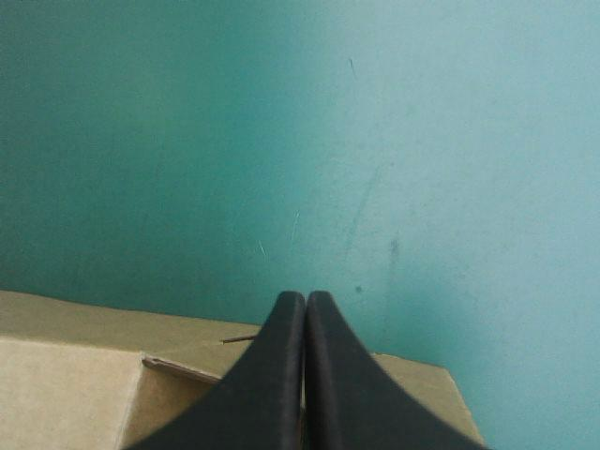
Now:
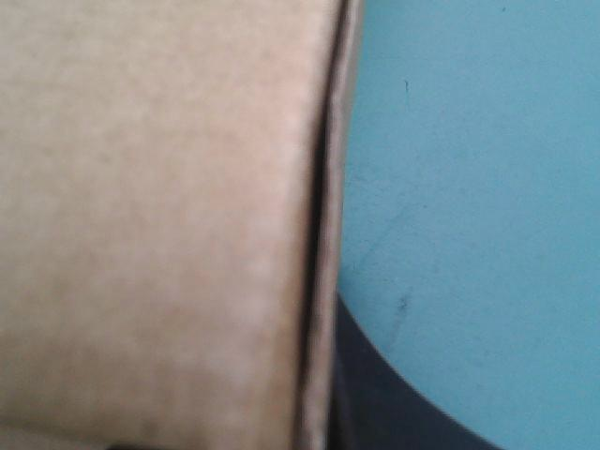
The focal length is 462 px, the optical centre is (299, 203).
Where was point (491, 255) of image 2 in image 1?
[453, 188]
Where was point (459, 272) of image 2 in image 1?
[431, 209]
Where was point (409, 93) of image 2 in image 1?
[355, 69]
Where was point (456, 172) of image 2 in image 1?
[410, 128]
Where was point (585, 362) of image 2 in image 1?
[543, 252]
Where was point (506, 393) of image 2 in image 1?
[487, 292]
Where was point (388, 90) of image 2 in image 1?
[338, 72]
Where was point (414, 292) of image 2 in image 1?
[400, 235]
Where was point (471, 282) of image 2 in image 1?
[442, 215]
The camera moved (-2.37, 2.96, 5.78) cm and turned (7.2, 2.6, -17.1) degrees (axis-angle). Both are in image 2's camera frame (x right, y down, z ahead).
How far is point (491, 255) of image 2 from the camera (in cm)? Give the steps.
In image 1: (453, 188)
Lens distortion: small
With the camera's turn undone = (453, 188) rotated by (-7.2, -2.6, 17.1) degrees = (421, 288)
Parallax in x = 421 - 491 = -70 px
Pixels from centre = 421 - 299 = 122 px
Depth = (focal length × move right - pixels from centre × move ahead) / parallax = (462 × (-2.37) - 122 × 5.78) / (-70) = (-1094.94 - 705.16) / (-70) = -1800.1 / (-70) = 25.7 cm
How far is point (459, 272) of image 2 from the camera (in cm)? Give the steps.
In image 1: (431, 209)
Lens distortion: small
With the camera's turn undone = (431, 209) rotated by (-7.2, -2.6, 17.1) degrees = (394, 302)
Parallax in x = 394 - 459 = -65 px
Pixels from centre = 394 - 299 = 95 px
Depth = (focal length × move right - pixels from centre × move ahead) / parallax = (462 × (-2.37) - 95 × 5.78) / (-65) = (-1094.94 - 549.1) / (-65) = -1644.04 / (-65) = 25.3 cm
